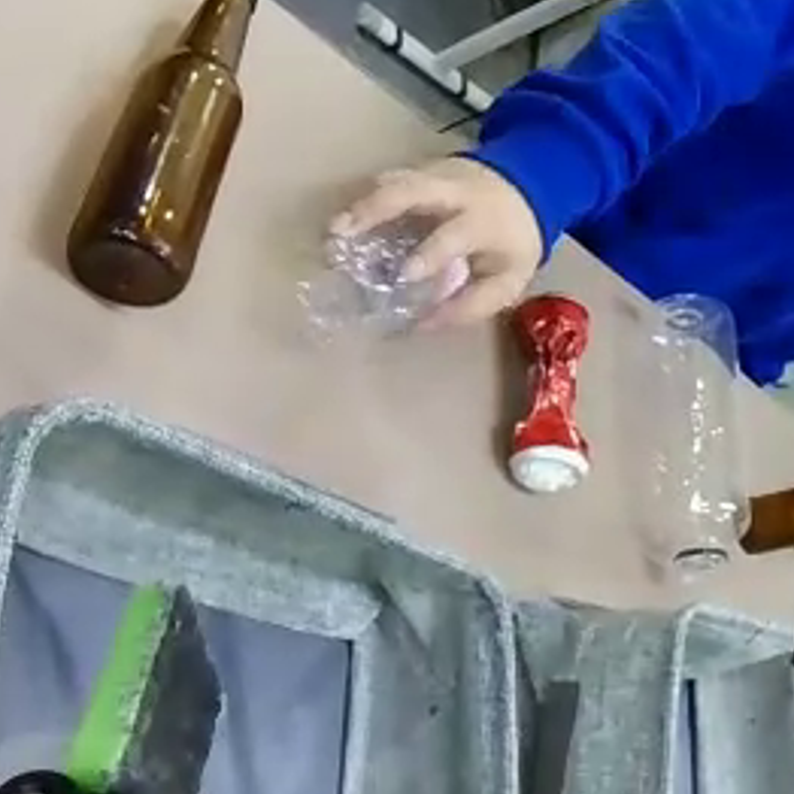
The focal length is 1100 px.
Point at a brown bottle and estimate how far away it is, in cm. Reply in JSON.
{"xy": [156, 189], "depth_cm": 45.1}
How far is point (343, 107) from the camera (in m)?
0.661
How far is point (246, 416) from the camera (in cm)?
52.1
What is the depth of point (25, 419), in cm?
33.1
